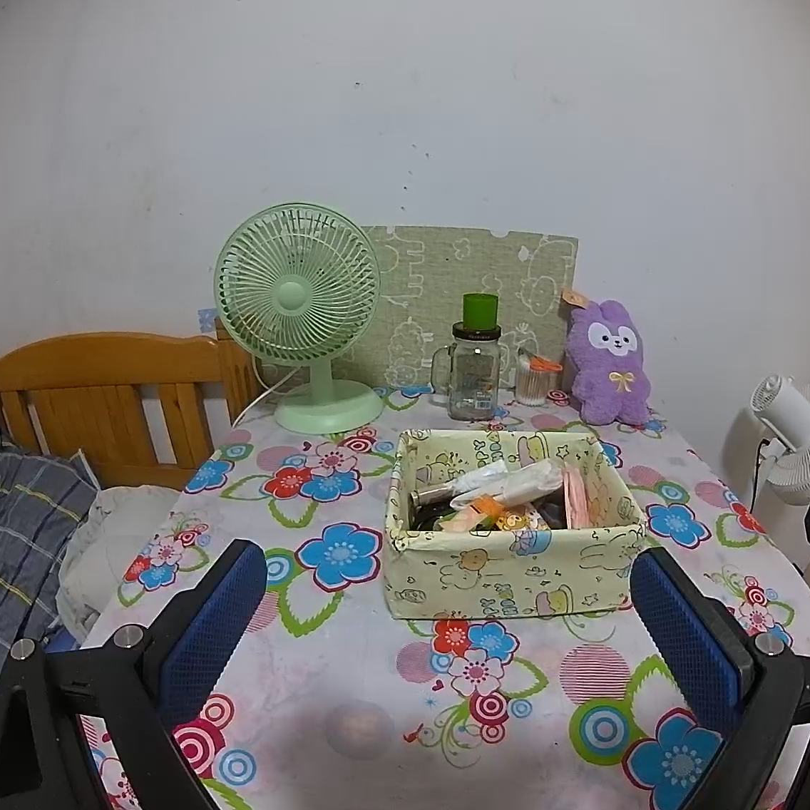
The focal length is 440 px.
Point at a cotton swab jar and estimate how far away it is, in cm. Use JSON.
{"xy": [535, 382], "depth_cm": 72.5}
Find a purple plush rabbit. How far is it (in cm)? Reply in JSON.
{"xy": [609, 366], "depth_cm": 67.0}
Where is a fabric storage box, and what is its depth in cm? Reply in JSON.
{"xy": [513, 573], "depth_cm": 31.0}
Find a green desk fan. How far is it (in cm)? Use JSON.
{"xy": [299, 313], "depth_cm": 50.7}
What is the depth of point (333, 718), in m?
0.248
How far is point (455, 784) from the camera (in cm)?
20.7
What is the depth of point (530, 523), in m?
0.386
